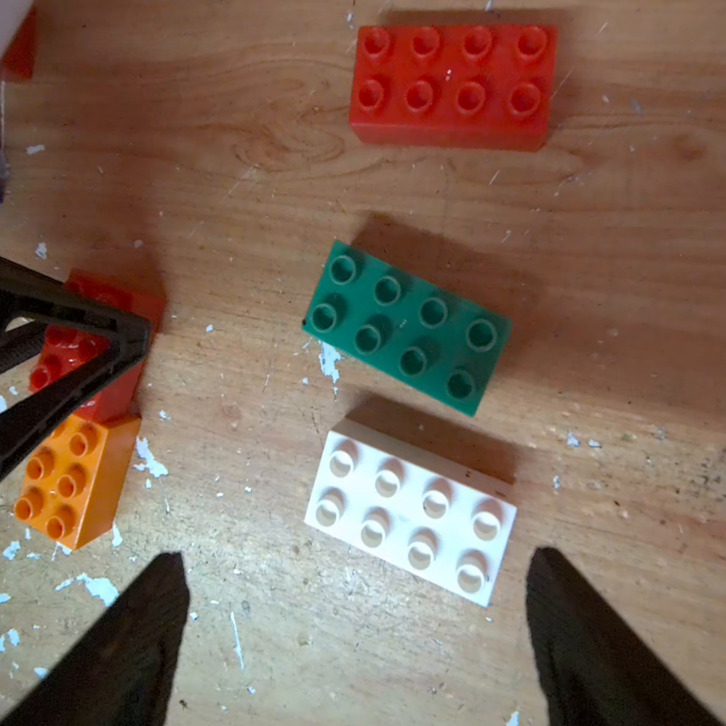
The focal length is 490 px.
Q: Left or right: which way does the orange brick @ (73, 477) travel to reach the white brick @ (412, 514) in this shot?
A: right
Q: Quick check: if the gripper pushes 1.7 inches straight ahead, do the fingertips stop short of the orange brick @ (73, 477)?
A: Yes
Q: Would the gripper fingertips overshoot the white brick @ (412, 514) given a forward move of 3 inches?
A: Yes
